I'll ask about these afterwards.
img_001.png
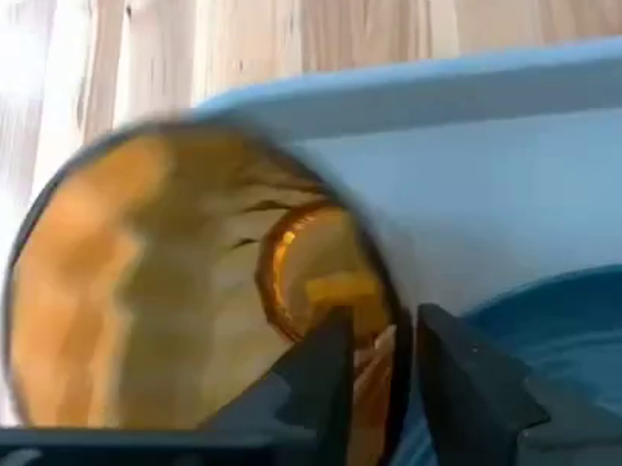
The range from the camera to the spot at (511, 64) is 20.8cm.
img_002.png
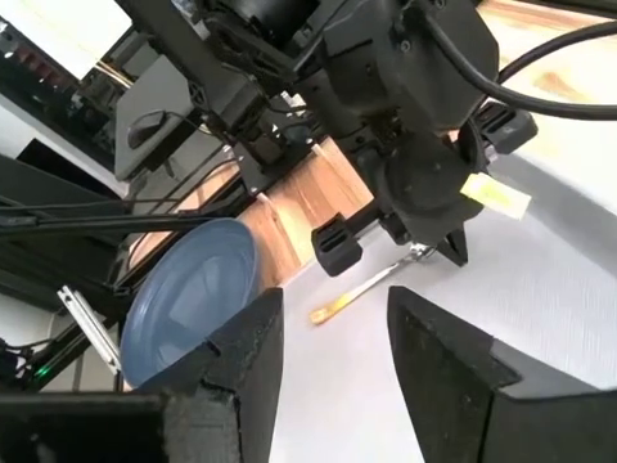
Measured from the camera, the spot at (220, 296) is 55.4cm away.
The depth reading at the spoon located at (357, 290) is 41.9cm.
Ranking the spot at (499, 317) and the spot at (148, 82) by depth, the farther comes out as the spot at (148, 82).
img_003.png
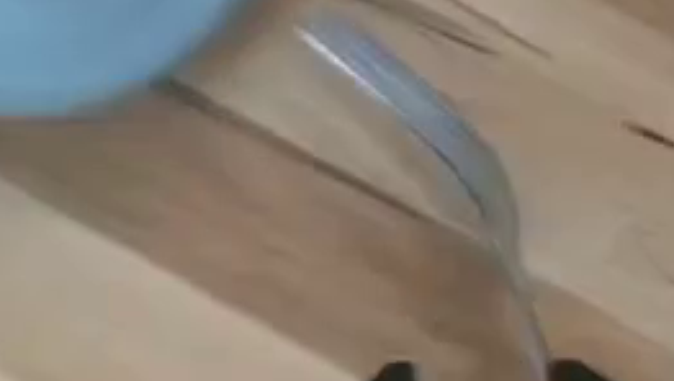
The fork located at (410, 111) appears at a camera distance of 17.5cm.
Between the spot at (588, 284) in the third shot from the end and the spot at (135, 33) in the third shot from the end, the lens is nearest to the spot at (588, 284) in the third shot from the end.
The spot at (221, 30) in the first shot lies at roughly 26.7cm from the camera.
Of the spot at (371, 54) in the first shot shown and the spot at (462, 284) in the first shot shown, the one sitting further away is the spot at (371, 54) in the first shot shown.
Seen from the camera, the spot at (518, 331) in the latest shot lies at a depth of 18.0cm.
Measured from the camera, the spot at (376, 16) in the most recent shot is 17.1cm away.
